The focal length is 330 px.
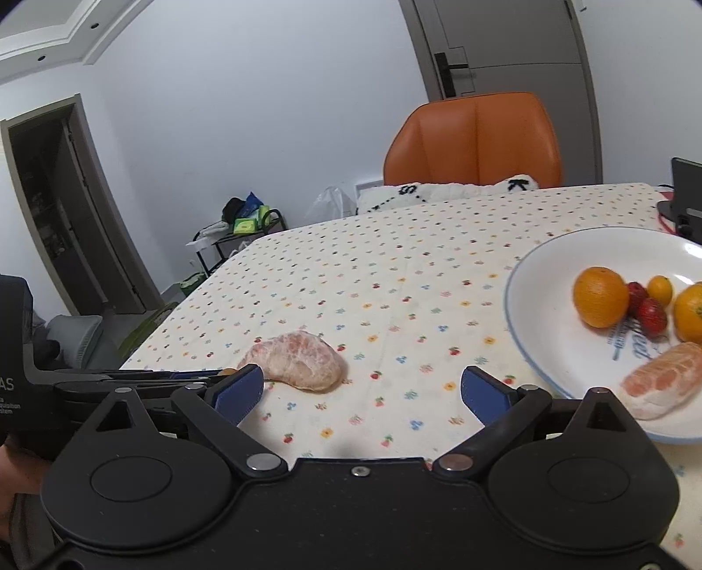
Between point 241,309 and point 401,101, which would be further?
point 401,101

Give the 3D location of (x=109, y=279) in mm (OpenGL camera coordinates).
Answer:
(-2388, 104, -2439)

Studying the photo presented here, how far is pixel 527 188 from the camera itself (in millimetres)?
582

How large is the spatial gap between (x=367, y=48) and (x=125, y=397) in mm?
1771

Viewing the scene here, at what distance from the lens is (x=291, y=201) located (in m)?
1.901

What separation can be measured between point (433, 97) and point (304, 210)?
99.2cm

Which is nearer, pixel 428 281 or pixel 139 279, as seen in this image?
pixel 428 281

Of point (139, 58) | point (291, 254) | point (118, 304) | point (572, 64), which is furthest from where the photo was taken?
point (118, 304)

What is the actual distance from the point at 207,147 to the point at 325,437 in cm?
215.3

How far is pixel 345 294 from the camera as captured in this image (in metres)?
0.325

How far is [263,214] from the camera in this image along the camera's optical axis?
1813 millimetres

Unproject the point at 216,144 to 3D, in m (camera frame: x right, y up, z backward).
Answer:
(-0.916, 0.923, -1.789)

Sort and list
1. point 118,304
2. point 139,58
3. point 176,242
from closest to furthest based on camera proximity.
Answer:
point 139,58, point 176,242, point 118,304

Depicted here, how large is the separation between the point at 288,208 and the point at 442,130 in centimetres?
135.1

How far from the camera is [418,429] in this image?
173mm

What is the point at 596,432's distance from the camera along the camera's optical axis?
0.186 ft

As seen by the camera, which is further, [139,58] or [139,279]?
[139,279]

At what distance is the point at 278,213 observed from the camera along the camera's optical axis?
1.919 metres

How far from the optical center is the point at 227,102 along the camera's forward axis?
5.318 ft

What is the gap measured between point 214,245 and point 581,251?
6.906ft

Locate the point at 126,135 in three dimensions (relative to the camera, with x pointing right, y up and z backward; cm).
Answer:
(-183.2, 120.6, -186.0)

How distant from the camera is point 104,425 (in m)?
0.060

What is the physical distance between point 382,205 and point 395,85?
103.3 centimetres
